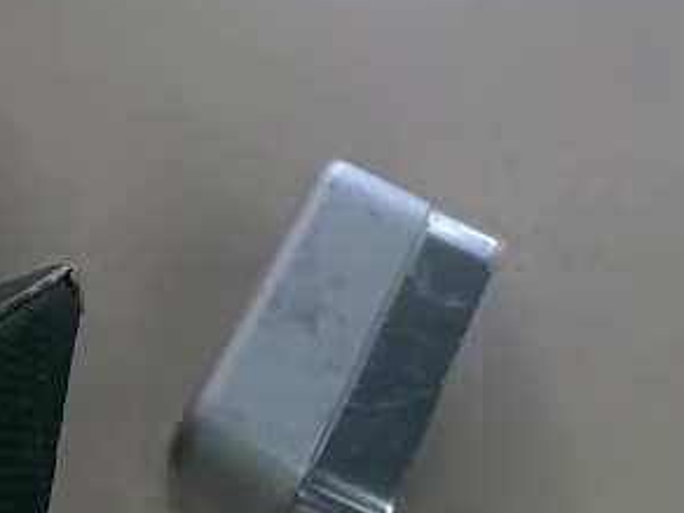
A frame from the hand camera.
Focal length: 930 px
What distance is point <647, 207> from the camera at?
A) 299 mm
B) 165 mm
C) 981 mm
D) 541 mm
-> B) 165 mm
In this picture, how far from the camera is point <270, 1>?
A) 309 mm
B) 173 mm
-> B) 173 mm
whats closer to the camera point <174, 204> or point <659, 158>
A) point <174, 204>
B) point <659, 158>
-> A) point <174, 204>
What depth does the camera see point <455, 333> at?
A) 200 mm
B) 77 mm
C) 124 mm
-> C) 124 mm
Work out how far point <1, 364> is from the camera's viewpoint.
A) 15 mm
B) 26 mm
C) 79 mm
D) 46 mm
-> C) 79 mm
